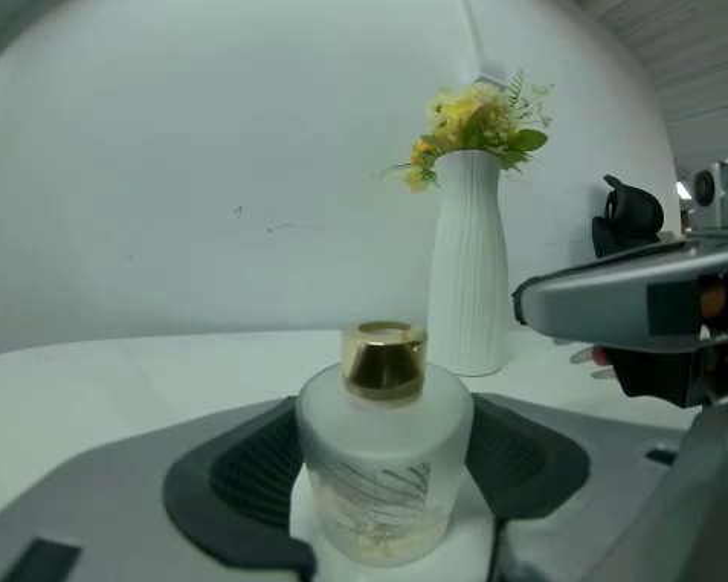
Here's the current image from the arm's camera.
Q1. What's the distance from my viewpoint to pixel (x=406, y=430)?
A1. Depth: 6.1 centimetres.

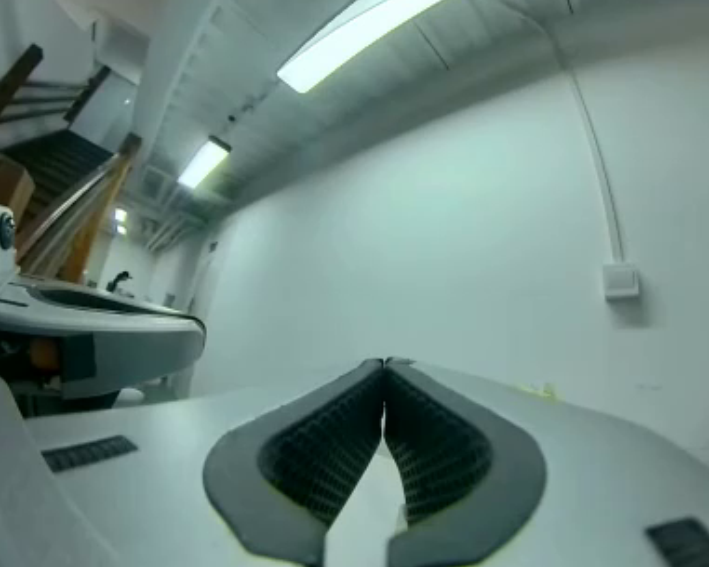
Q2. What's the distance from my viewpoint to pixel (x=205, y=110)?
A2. Depth: 190.8 centimetres.

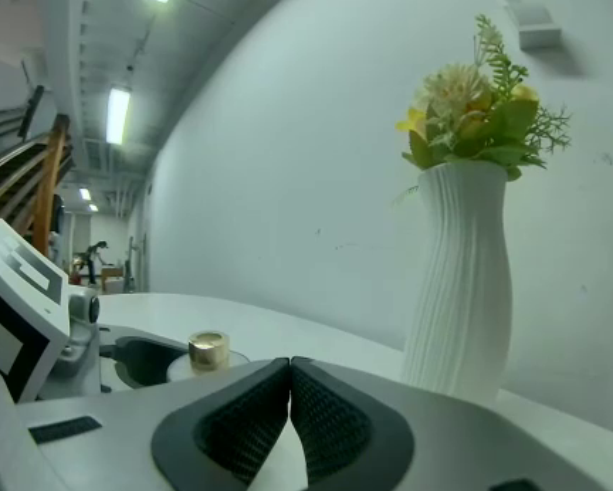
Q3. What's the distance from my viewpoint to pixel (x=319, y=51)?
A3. Depth: 53.8 centimetres.

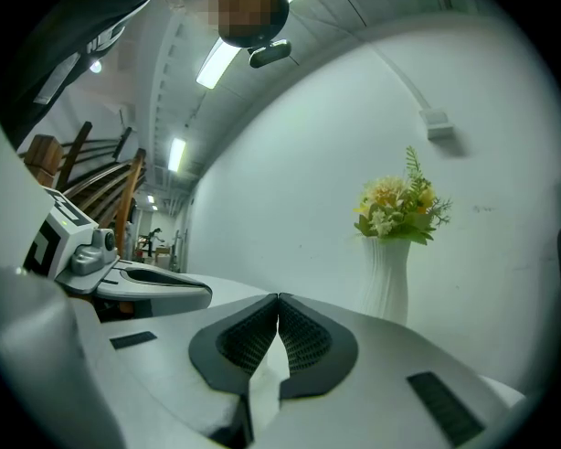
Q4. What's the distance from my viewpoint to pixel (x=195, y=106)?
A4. Depth: 132.4 centimetres.

